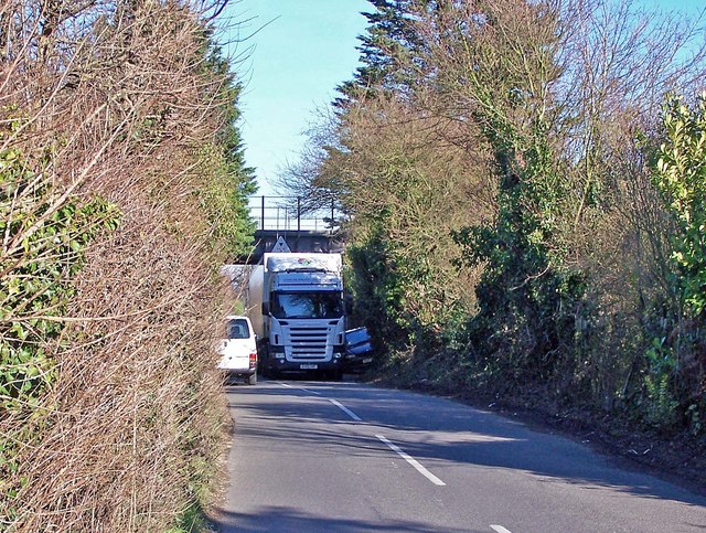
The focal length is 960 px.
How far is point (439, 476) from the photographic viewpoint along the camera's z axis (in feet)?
38.7

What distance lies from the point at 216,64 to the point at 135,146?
3209 millimetres

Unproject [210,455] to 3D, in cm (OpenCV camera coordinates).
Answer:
(-165, 217, 1105)

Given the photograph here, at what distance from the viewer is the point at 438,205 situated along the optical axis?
31109 millimetres

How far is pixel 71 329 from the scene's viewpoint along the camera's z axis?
5.40 meters

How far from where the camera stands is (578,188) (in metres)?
20.2

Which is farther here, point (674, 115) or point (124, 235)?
point (674, 115)

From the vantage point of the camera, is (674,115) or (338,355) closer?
(674,115)

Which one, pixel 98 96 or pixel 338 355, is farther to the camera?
pixel 338 355

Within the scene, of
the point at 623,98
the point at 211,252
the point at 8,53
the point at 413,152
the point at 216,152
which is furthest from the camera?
the point at 413,152

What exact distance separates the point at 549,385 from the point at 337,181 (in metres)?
19.4

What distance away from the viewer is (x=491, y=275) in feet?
77.4

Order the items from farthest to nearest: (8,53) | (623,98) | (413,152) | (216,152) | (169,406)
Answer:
(413,152) → (623,98) → (216,152) → (169,406) → (8,53)

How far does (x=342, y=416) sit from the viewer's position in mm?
18594

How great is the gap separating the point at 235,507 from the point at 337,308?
24858 mm

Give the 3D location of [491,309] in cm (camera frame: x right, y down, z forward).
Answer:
(345, 107, 2391)

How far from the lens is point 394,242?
105 ft

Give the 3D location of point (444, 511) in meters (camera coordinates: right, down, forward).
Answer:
(0.92, 2.48, 9.71)

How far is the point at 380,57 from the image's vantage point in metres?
47.8

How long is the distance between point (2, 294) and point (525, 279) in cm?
1736

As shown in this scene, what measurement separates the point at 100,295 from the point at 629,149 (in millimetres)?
12414

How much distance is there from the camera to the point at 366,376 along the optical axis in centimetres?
3703

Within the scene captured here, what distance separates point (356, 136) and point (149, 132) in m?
26.8
